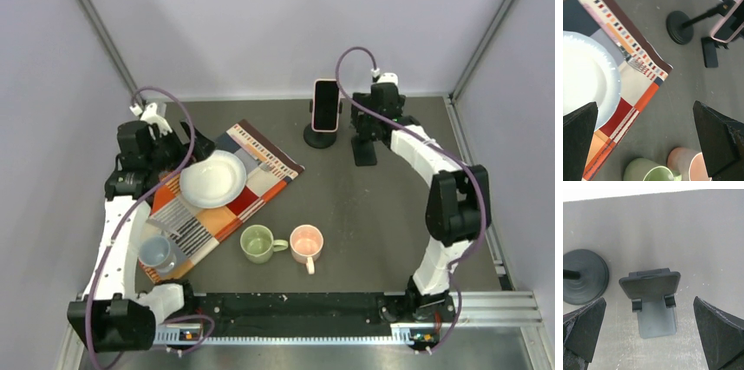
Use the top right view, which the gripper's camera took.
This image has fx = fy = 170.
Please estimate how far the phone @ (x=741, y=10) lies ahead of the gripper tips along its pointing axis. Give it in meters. Close to 0.290 meters.
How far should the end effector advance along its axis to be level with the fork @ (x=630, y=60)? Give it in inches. 9.8 inches more.
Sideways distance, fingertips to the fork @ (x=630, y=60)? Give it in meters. Best guess: 0.037 meters left.
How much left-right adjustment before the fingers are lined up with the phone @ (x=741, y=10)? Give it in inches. About 8.6 inches right.
